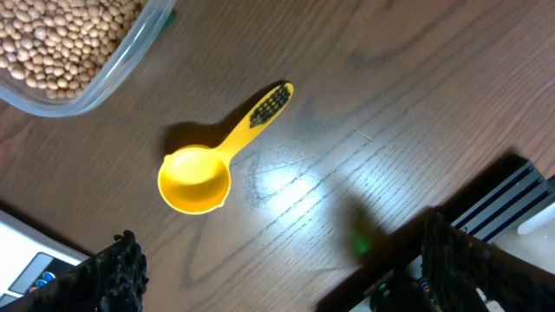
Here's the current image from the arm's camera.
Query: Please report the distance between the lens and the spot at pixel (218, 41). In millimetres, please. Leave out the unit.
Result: 247
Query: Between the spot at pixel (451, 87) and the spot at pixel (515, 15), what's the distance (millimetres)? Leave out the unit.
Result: 78
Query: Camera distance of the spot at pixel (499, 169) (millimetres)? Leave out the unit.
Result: 305
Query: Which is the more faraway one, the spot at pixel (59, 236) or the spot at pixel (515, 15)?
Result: spot at pixel (59, 236)
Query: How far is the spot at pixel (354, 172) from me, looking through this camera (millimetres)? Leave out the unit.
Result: 298
